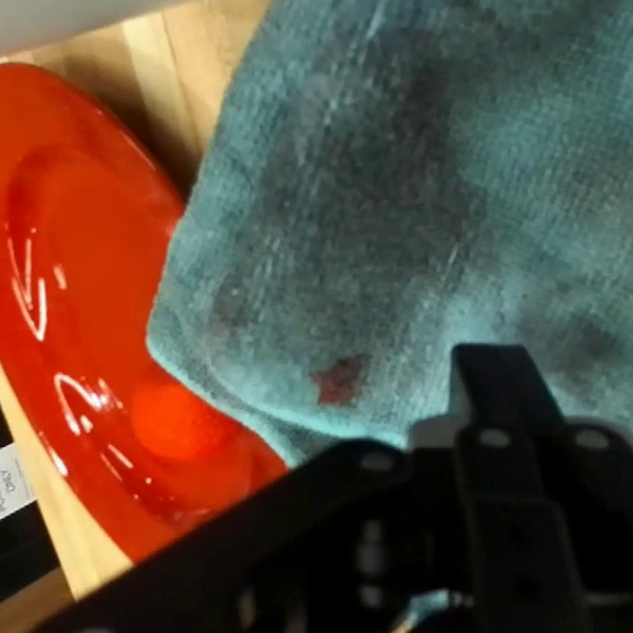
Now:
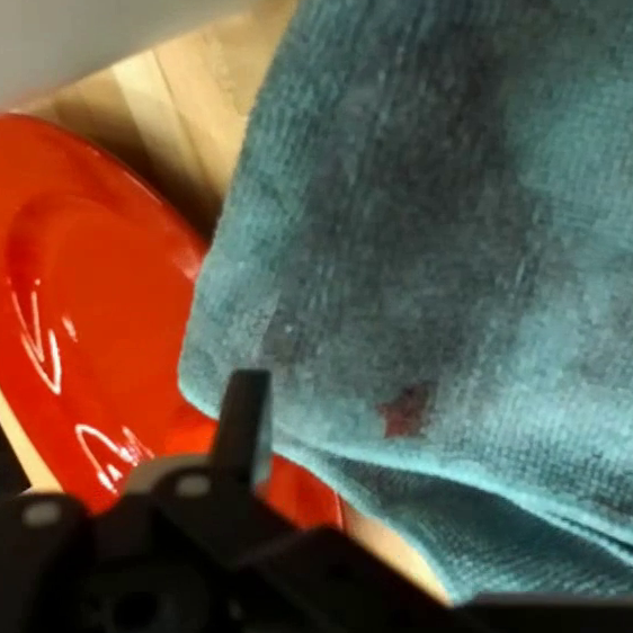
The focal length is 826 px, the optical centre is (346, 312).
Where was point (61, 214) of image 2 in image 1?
[62, 167]
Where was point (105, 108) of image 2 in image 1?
[112, 67]
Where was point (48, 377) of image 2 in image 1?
[35, 326]
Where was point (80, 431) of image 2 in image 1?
[58, 381]
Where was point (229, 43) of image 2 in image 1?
[233, 17]
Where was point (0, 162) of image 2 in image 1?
[8, 110]
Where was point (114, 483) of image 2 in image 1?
[87, 435]
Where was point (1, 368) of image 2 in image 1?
out of view
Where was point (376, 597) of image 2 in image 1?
on the gripper
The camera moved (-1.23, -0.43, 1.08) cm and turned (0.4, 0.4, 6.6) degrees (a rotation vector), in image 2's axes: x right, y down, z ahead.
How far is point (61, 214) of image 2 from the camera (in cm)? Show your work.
Match in image 1: (62, 167)
Lens distortion: small
With the camera's turn undone = (62, 167) rotated by (-0.4, -0.4, -6.6) degrees = (41, 207)
Disparity in x = 41 - 61 = -20 px
Pixels from centre = 41 - 346 = -305 px
Depth = (focal length × move right - pixels from centre × move ahead) / disparity = (826 × (-1.23) - (-305) × 1.08) / (-20) = (-1015.98 - (-329.4)) / (-20) = -686.58 / (-20) = 34.3 cm
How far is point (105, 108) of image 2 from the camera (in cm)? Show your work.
Match in image 1: (112, 67)
Lens distortion: small
With the camera's turn undone = (112, 67) rotated by (-0.4, -0.4, -6.6) degrees = (80, 102)
Disparity in x = 80 - 105 = -25 px
Pixels from centre = 80 - 346 = -266 px
Depth = (focal length × move right - pixels from centre × move ahead) / disparity = (826 × (-1.23) - (-266) × 1.08) / (-25) = (-1015.98 - (-287.28)) / (-25) = -728.7 / (-25) = 29.1 cm
